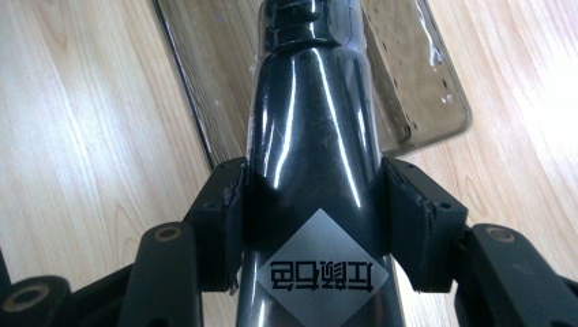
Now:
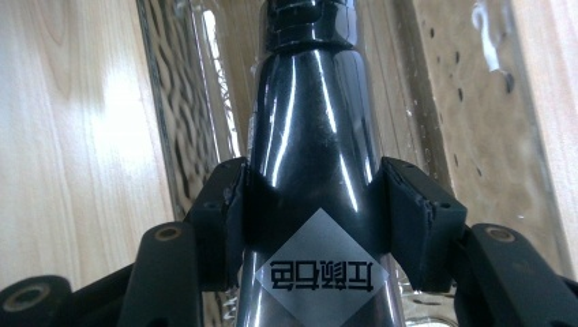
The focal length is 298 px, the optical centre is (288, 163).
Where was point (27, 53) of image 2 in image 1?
[22, 14]
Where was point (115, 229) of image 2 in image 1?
[122, 148]
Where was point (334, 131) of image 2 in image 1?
moved
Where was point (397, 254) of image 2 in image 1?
on the gripper
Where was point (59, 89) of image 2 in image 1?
[56, 40]
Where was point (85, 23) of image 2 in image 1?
out of view
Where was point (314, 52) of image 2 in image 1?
moved
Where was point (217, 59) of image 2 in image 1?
out of view
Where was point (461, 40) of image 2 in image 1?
out of view
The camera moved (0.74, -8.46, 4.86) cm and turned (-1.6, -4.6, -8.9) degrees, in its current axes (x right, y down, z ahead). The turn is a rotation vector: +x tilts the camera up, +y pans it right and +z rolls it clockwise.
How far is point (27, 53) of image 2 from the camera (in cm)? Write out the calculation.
Match in image 1: (22, 14)
Lens distortion: small
Corrected for the turn = (22, 14) rotated by (1.6, 4.6, 8.9) degrees = (83, -23)
Disparity in y = -23 - 53 = -76 px
Pixels from centre = -23 - 163 = -186 px
Depth = (focal length × move down - pixels from centre × move ahead) / disparity = (298 × (-8.46) - (-186) × 4.86) / (-76) = (-2521.08 - (-903.96)) / (-76) = -1617.12 / (-76) = 21.3 cm
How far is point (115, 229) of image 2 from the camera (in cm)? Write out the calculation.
Match in image 1: (122, 148)
Lens distortion: small
Corrected for the turn = (122, 148) rotated by (1.6, 4.6, 8.9) degrees = (156, 118)
Disparity in y = 118 - 229 = -111 px
Pixels from centre = 118 - 163 = -45 px
Depth = (focal length × move down - pixels from centre × move ahead) / disparity = (298 × (-8.46) - (-45) × 4.86) / (-111) = (-2521.08 - (-218.7)) / (-111) = -2302.38 / (-111) = 20.7 cm
